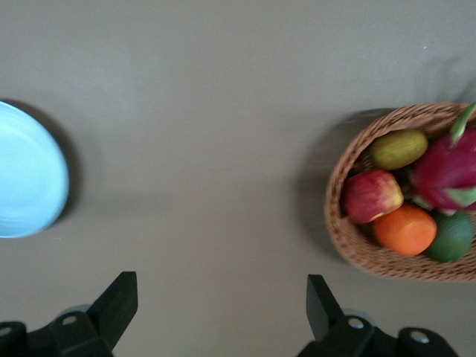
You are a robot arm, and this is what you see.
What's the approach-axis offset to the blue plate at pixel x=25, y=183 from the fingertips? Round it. 25 centimeters
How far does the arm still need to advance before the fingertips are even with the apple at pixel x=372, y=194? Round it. 19 centimeters
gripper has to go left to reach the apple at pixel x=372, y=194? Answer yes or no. No
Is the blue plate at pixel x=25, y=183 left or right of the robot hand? Left
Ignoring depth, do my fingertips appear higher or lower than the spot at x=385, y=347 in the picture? Higher
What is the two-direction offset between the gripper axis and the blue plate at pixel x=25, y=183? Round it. Left by 30 centimeters / up by 4 centimeters
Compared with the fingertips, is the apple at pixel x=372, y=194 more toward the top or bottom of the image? Top
